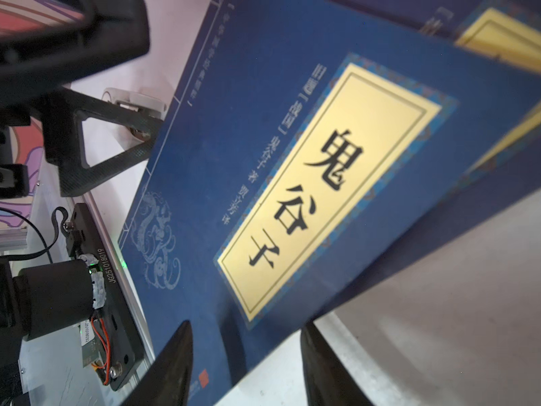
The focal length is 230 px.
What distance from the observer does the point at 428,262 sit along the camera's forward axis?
0.097 metres

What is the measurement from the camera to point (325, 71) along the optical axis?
0.085 meters

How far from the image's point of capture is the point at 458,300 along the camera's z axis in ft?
0.304

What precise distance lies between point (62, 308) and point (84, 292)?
2.1 centimetres

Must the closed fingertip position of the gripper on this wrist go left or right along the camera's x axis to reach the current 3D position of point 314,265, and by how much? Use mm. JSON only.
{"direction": "right", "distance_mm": 26}

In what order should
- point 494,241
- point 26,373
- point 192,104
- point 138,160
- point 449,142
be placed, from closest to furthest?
point 449,142 → point 494,241 → point 192,104 → point 138,160 → point 26,373

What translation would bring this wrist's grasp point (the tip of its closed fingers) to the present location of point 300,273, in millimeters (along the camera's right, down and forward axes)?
(21, -24, -4)

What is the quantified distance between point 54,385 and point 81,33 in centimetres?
54.6

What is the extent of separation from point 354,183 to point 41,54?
0.096 metres

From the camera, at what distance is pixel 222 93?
4.52 inches

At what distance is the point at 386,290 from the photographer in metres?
0.104

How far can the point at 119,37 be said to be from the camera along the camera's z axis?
0.204 feet

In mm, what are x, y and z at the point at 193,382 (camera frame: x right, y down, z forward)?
(-28, 60, 79)

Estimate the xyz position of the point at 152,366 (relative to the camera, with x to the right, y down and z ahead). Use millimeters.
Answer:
(-36, 46, 64)

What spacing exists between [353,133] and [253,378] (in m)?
0.143

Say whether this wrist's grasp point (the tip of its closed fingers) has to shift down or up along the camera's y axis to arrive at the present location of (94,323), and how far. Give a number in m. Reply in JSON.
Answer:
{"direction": "down", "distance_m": 0.076}

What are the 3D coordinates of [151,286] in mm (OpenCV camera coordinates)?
(-83, 54, 150)

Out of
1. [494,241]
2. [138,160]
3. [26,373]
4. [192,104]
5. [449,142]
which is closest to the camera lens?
[449,142]

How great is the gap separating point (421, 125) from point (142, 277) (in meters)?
0.178

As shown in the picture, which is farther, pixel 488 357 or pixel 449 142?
pixel 488 357

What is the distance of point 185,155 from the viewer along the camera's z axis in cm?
13.2

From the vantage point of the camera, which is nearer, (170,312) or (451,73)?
(451,73)

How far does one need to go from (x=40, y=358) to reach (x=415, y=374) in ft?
2.063

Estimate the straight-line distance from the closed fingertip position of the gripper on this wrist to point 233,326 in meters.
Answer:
0.018

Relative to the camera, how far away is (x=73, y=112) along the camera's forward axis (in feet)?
0.450

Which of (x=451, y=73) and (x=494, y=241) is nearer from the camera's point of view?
(x=451, y=73)

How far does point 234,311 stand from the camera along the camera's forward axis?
109mm
